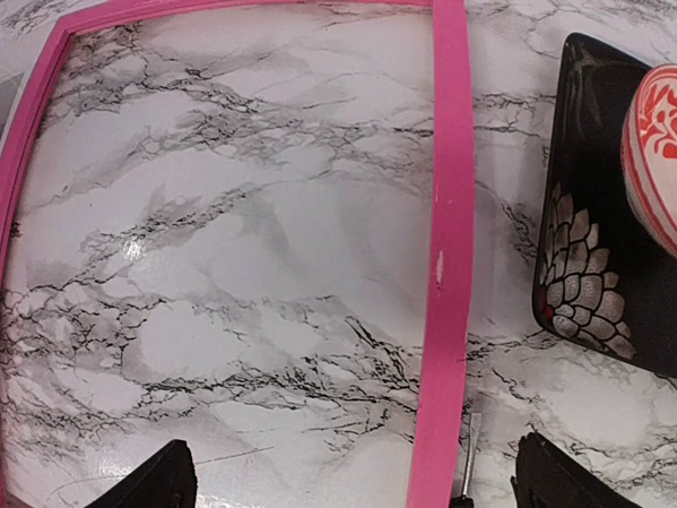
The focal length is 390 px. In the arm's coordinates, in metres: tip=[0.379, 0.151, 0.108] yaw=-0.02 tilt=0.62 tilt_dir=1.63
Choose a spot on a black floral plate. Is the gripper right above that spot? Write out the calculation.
Black floral plate: pixel (612, 293)
Spot straight below the gripper: (365, 403)
Error right in the picture ≈ 0.136 m
Error up in the picture ≈ 0.052 m
Picture right, in the arm's axes = (cos(yaw), sin(yaw)) = (cos(-0.02), sin(-0.02)) = (1.000, -0.020)
Picture up, in the arm's axes = (-sin(yaw), cos(yaw)) = (0.020, 1.000)
Move = error right * picture right + error up * picture up = 0.136 * (1.000, -0.020) + 0.052 * (0.020, 1.000) = (0.137, 0.049) m
Target = tip + move = (0.379, 0.151) + (0.137, 0.049) = (0.516, 0.200) m
Distance to move = sqrt(0.137^2 + 0.049^2) = 0.145 m
Lined up (within 0.02 m)? 0.145 >= 0.02, so no
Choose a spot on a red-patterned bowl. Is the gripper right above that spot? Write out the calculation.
Red-patterned bowl: pixel (674, 119)
Spot straight below the gripper: (365, 403)
Error right in the picture ≈ 0.141 m
Error up in the picture ≈ 0.119 m
Picture right, in the arm's axes = (cos(yaw), sin(yaw)) = (cos(-0.02), sin(-0.02)) = (1.000, -0.020)
Picture up, in the arm's axes = (-sin(yaw), cos(yaw)) = (0.020, 1.000)
Move = error right * picture right + error up * picture up = 0.141 * (1.000, -0.020) + 0.119 * (0.020, 1.000) = (0.143, 0.116) m
Target = tip + move = (0.379, 0.151) + (0.143, 0.116) = (0.522, 0.267) m
Distance to move = sqrt(0.143^2 + 0.116^2) = 0.184 m
Lined up (within 0.02 m)? 0.184 >= 0.02, so no
